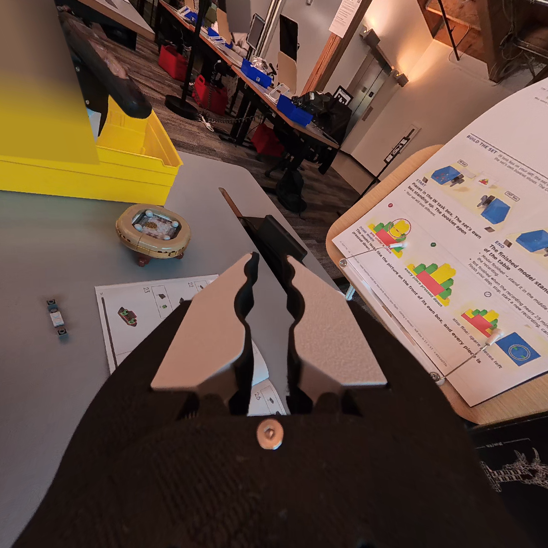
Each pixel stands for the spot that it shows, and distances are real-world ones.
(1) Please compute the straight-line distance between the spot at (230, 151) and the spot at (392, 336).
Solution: 312.0 cm
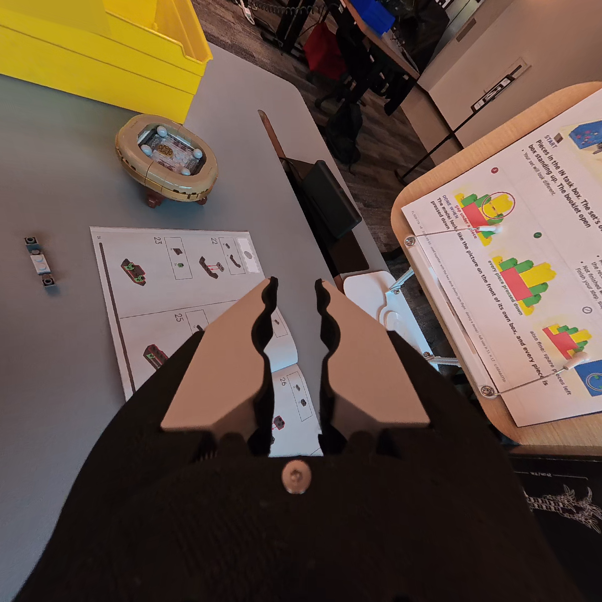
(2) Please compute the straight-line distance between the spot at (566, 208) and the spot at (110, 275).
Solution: 45.7 cm
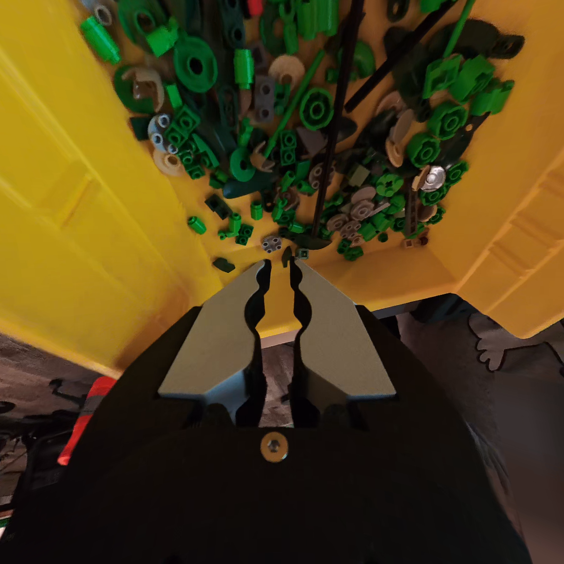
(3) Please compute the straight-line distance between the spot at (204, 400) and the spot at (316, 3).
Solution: 13.4 cm
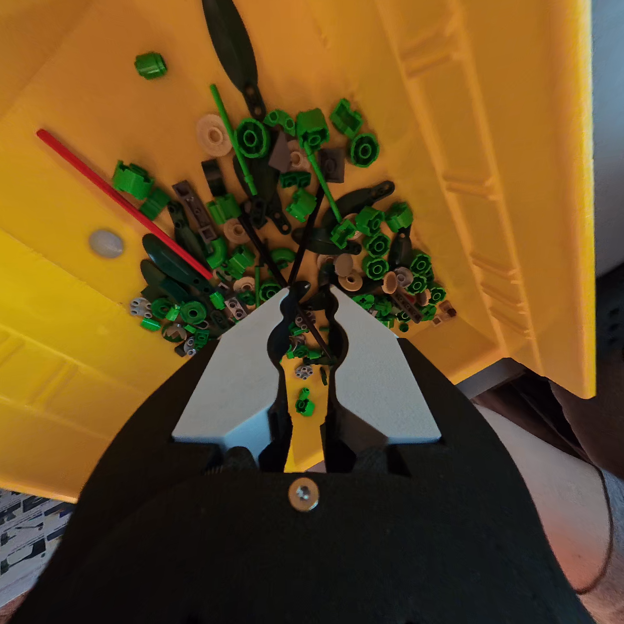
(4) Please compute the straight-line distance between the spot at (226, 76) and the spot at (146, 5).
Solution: 3.4 cm
